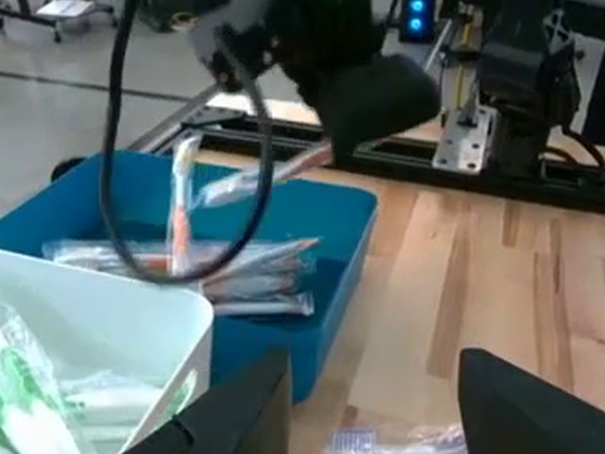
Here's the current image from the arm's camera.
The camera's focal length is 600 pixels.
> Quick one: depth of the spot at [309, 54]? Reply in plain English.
Approximately 0.355 m.
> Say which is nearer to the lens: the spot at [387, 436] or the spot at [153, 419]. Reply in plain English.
Should be the spot at [153, 419].
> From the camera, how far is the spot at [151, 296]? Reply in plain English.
0.345 m from the camera.
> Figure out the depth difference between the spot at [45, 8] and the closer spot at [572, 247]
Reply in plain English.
3.460 m.
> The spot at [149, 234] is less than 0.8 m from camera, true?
yes
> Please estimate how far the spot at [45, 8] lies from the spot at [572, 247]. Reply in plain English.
Looks like 4.206 m.
